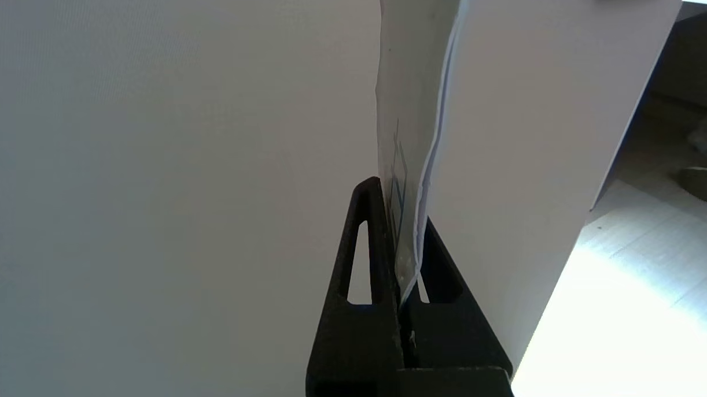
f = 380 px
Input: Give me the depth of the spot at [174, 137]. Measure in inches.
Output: About 11 in
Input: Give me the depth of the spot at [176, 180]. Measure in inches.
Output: About 12 in
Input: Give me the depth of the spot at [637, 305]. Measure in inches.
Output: About 41 in
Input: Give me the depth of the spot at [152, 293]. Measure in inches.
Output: About 14 in
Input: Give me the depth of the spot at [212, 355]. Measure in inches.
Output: About 17 in
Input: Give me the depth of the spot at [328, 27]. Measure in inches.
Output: About 10 in
